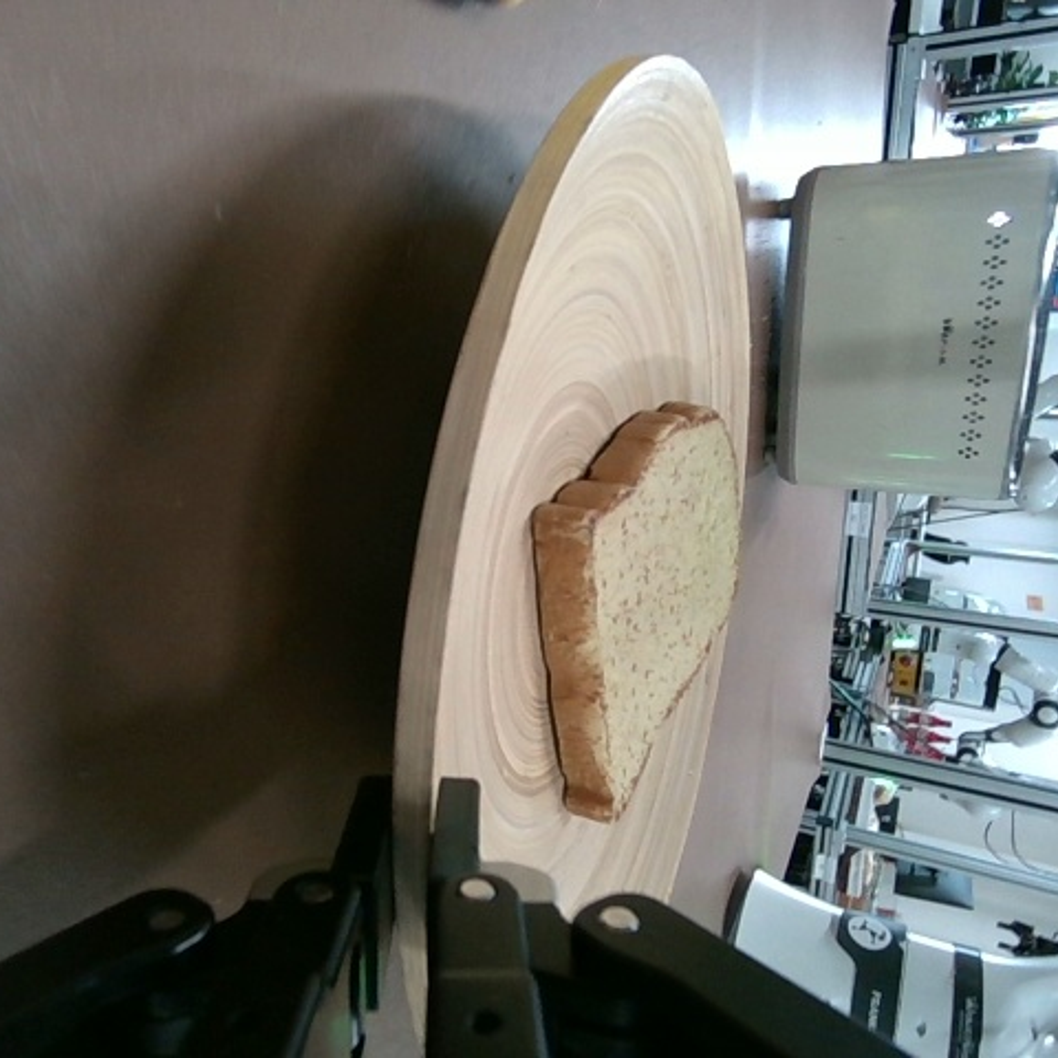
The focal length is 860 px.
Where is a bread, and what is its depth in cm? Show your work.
Position in the image: (640, 596)
Opposite edges: (635, 413), (635, 787)
Size in pixels = 787 - 413 = 374 px
Actual size ~ 12.5 cm
Depth = focal length * actual size / size in pixels = 860 * 12.5 / 374 = 28.7 cm
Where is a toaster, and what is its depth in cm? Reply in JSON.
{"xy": [904, 331], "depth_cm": 60.4}
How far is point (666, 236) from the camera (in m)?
0.266
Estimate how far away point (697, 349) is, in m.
0.315
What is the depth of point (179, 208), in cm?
16.0
